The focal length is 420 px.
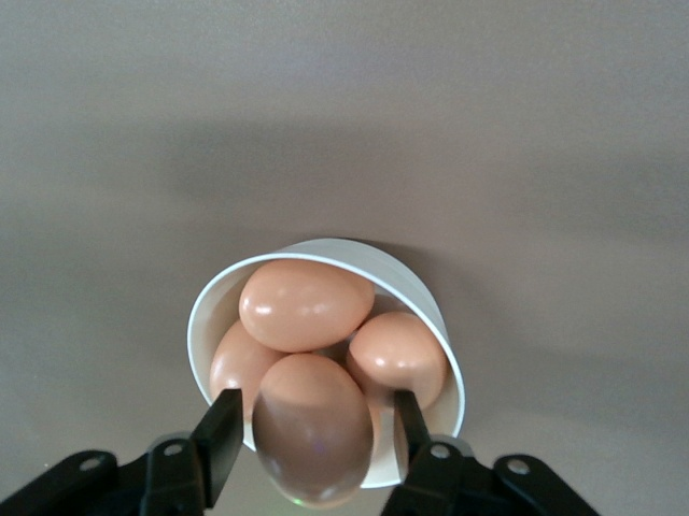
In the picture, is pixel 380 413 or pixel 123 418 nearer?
pixel 380 413

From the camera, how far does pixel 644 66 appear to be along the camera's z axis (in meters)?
0.135

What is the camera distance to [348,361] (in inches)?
6.88

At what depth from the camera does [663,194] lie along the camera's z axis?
0.148 meters

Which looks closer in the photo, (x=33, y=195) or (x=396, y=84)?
(x=396, y=84)

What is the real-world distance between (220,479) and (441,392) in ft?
0.307

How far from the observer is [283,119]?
0.177 metres

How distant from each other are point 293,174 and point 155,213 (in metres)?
0.084

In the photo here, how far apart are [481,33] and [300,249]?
0.333 feet

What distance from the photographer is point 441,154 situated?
165mm

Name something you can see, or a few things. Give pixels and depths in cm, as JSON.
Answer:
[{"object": "smooth tan egg", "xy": [314, 431], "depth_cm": 14.0}, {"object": "round white bowl", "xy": [432, 312], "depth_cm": 16.3}]

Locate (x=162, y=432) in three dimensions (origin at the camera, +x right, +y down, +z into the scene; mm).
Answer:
(-135, 126, 301)

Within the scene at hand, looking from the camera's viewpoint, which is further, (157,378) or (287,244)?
(157,378)

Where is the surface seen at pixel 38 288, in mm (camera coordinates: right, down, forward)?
(-204, 19, 273)

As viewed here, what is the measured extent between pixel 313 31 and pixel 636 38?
110 mm

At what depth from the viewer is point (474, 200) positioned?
0.168 m

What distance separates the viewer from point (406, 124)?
0.164 m

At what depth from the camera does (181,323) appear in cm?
24.7
